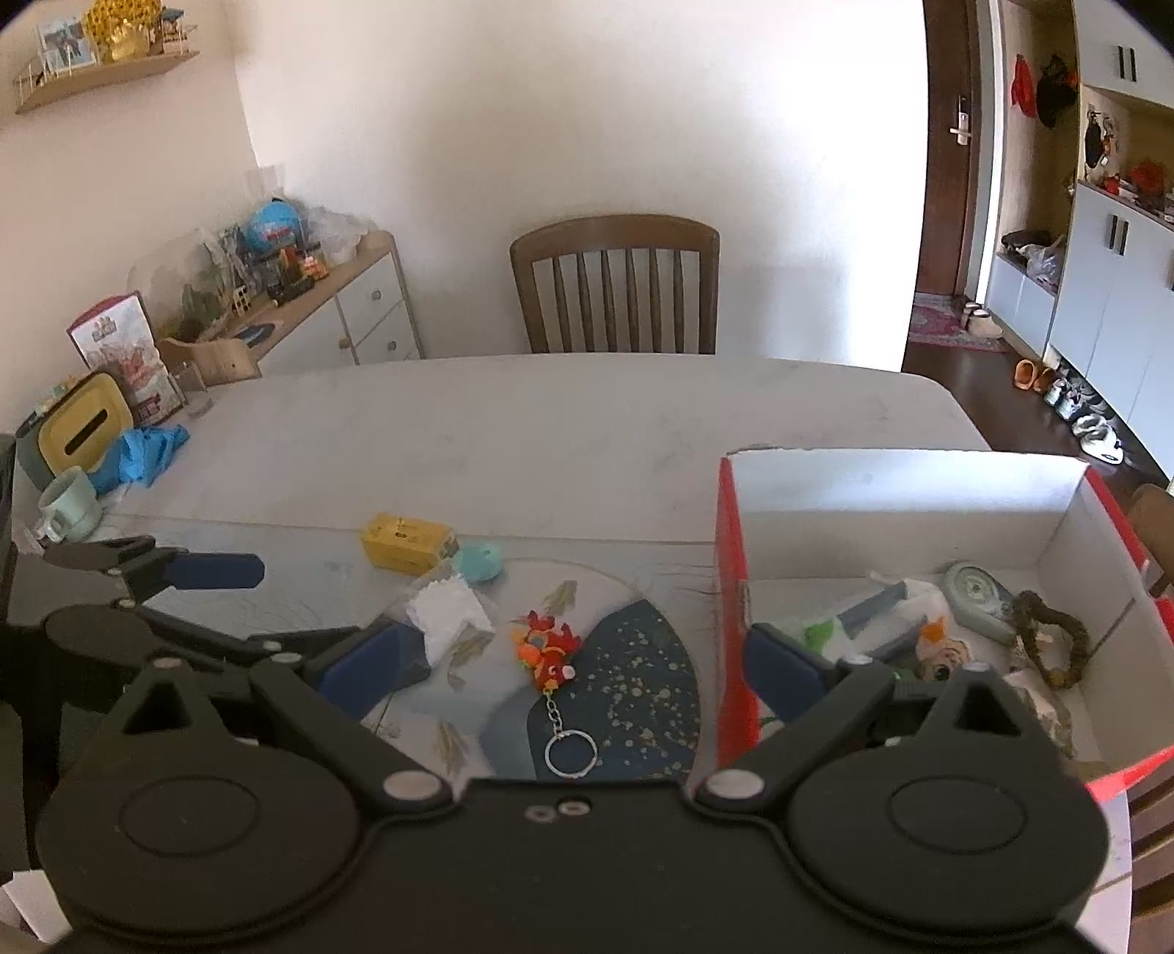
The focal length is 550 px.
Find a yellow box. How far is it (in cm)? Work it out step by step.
Position in the image: (407, 542)
Endpoints: (403, 572), (413, 518)
Apparent span = √((413 − 403)² + (572 − 518)²) = 55 px
True span ≈ 4.2 cm
Distance = focal length × true span / apparent span = 550 × 4.2 / 55 = 42.0 cm
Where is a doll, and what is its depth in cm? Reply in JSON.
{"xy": [943, 654], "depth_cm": 23.8}
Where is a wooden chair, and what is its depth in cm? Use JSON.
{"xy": [615, 231], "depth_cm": 107.0}
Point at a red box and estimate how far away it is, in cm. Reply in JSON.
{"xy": [731, 573], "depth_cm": 26.1}
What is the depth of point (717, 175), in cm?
101.5
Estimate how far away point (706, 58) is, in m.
0.83
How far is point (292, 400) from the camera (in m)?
0.67
